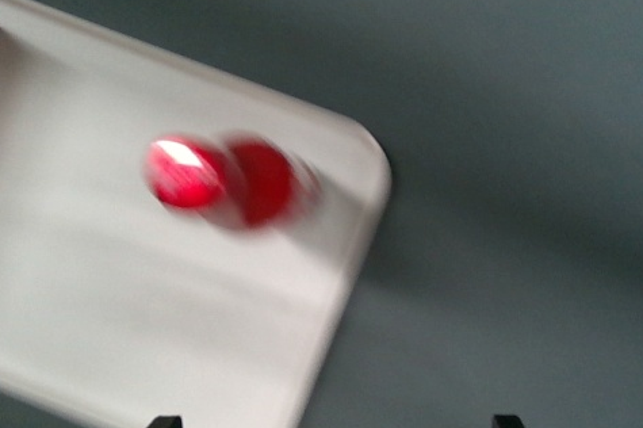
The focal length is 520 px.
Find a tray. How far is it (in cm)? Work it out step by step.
Position in the image: (107, 309)
Edge pixels: (35, 404), (167, 53)
Size in the image = sqrt((167 - 35)**2 + (404 - 53)**2) = 375 px
True size ~ 27.7 cm
Depth = focal length * true size / size in the image = 520 * 27.7 / 375 = 38.4 cm
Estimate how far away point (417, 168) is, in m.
0.366
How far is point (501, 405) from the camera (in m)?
0.375
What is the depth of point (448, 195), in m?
0.367
